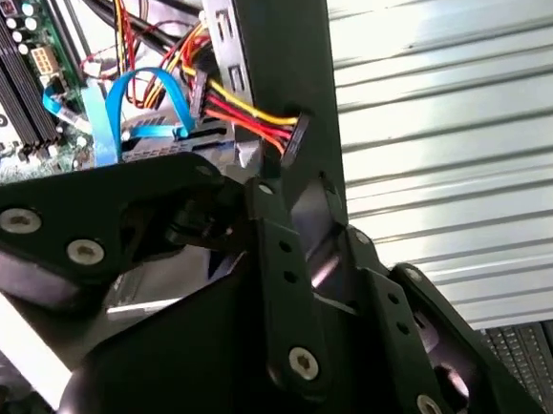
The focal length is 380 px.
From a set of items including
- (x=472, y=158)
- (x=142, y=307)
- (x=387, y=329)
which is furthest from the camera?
(x=472, y=158)

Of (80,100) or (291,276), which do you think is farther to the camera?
(80,100)

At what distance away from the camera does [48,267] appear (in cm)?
6.2

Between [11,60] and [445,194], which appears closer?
[11,60]

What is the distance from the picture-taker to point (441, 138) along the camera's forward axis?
36.9cm

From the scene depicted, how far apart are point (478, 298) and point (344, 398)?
485 millimetres

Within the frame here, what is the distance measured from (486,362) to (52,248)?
0.333ft

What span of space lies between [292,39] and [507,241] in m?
0.40

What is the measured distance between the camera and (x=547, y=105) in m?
0.35

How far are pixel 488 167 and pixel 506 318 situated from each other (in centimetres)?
23.9

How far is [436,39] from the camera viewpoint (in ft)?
1.05

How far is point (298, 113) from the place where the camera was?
171mm

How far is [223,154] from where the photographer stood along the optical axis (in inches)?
8.85

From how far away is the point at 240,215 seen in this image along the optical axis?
0.11 meters

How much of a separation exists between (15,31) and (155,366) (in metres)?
0.32

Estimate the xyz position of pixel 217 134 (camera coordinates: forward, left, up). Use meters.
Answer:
(0.254, 0.040, 0.049)

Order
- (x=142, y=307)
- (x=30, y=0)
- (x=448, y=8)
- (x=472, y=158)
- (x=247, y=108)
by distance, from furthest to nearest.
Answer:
(x=472, y=158), (x=448, y=8), (x=30, y=0), (x=142, y=307), (x=247, y=108)

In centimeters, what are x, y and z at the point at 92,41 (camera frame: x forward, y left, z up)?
(29.9, 15.0, 13.5)

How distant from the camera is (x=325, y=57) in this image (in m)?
0.16

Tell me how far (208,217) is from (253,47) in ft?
0.28

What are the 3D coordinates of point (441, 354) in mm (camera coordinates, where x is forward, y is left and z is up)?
(104, -45, -40)

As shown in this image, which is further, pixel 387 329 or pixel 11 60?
pixel 11 60

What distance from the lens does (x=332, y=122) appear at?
174 millimetres
